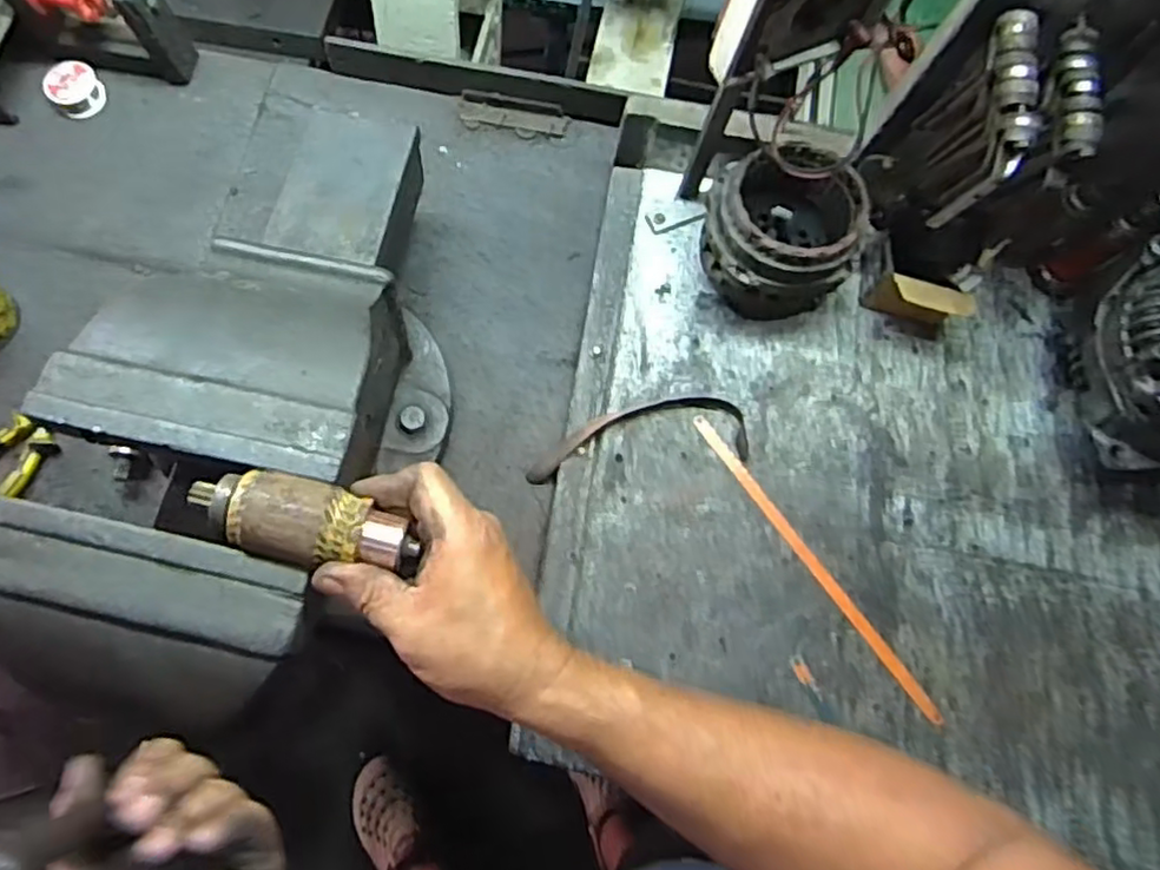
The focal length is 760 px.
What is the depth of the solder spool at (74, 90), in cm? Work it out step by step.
Endpoints: (41, 90), (106, 90)
Physical span: about 7.3 cm
Span in pixels = 106 - 41 = 65 px
Distance = focal length * physical span / span in pixels = 760 * 7.3 / 65 = 85.4 cm
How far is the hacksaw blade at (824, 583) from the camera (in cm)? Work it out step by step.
Endpoints: (696, 418), (941, 726)
Physical span: about 34.2 cm
Span in pixels = sqrt((941 - 696)^2 + (726 - 418)^2) = 394 px
Distance = focal length * physical span / span in pixels = 760 * 34.2 / 394 = 66.0 cm
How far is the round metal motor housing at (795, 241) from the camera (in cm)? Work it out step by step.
Endpoints: (787, 142), (786, 318)
Physical span: about 16.4 cm
Span in pixels = sqrt((787 - 786)^2 + (318 - 142)^2) = 176 px
Distance = focal length * physical span / span in pixels = 760 * 16.4 / 176 = 70.8 cm
